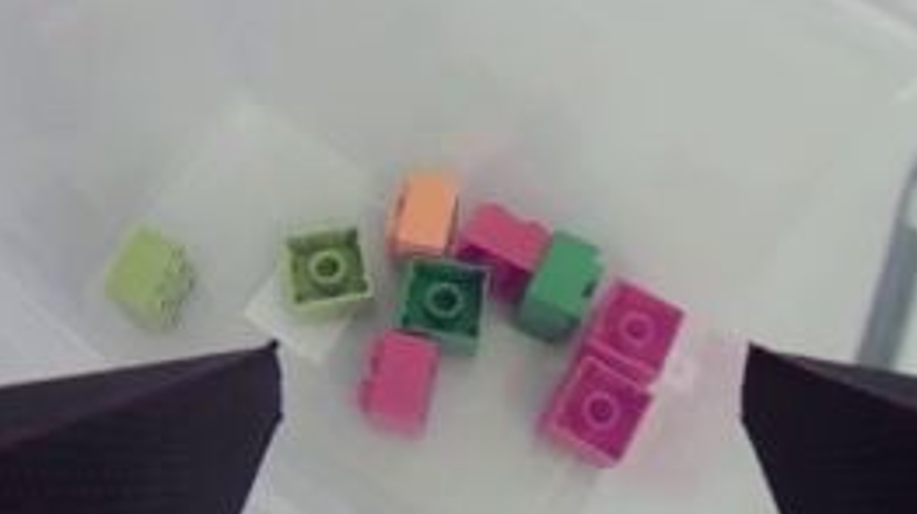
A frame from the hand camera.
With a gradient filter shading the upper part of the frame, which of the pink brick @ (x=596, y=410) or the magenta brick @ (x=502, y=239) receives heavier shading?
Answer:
The magenta brick.
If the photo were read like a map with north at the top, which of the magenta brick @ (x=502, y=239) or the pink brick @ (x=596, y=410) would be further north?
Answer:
The magenta brick.
